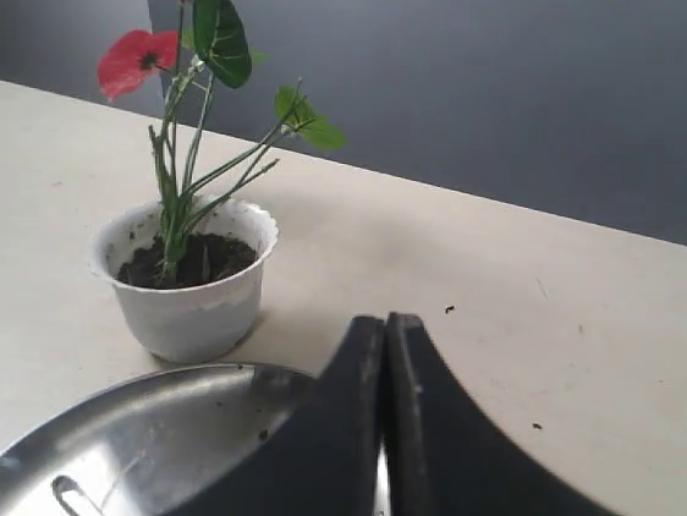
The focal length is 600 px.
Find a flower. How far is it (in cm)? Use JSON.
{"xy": [138, 58], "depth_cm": 57.2}
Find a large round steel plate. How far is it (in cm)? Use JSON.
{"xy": [160, 431], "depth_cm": 37.2}
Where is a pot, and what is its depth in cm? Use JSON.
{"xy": [190, 297], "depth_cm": 37.6}
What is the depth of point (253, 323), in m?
0.474
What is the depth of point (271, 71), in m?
1.041
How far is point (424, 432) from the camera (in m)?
0.076
